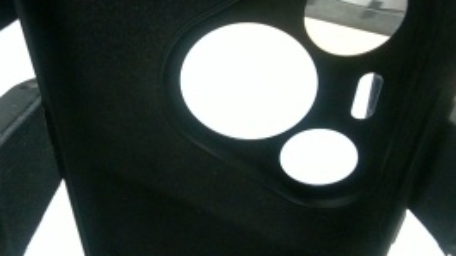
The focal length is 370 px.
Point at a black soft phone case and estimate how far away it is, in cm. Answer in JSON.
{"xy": [210, 234], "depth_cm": 9.3}
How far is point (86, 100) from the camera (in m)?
0.079
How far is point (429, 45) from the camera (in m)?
0.068
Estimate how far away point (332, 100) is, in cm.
7.6
